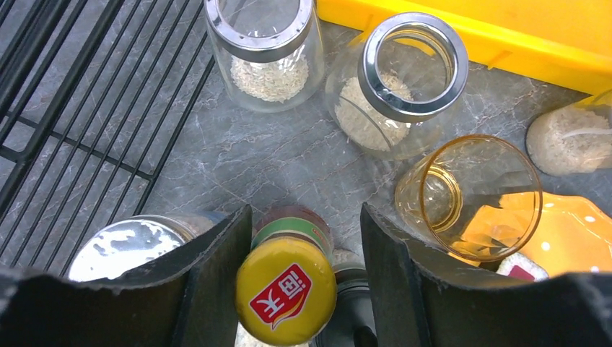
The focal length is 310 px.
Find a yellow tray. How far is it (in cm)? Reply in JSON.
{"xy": [551, 32], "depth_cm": 31.1}
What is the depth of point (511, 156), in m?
0.208
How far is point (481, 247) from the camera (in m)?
0.219
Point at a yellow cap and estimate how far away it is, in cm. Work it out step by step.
Location: (286, 280)
Opposite edges: (236, 291), (335, 291)
Size in the image = 335 - 236 = 99 px
Physical size ≈ 3.1 cm
Distance = focal length · physical size / size in the image = 310 · 3.1 / 99 = 9.7 cm
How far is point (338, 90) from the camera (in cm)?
24.2
